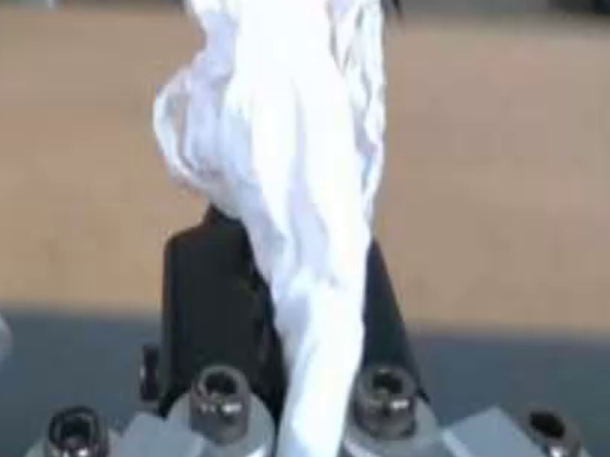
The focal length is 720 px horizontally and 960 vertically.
- What's the straight distance from the tissue at pixel 281,128 over to the spot at 34,52?
A: 42 centimetres
B: 21 centimetres
- A: 42 centimetres
- please estimate depth for the tissue at pixel 281,128
A: 6 centimetres
B: 13 centimetres
C: 3 centimetres
D: 27 centimetres
- B: 13 centimetres
- Of the spot at 168,42 and the spot at 248,160, which sits deeper in the scene?
A: the spot at 168,42
B: the spot at 248,160
- A: the spot at 168,42
- Say the depth of the spot at 496,140.
A: 188 centimetres
B: 99 centimetres
C: 52 centimetres
D: 356 centimetres
- C: 52 centimetres
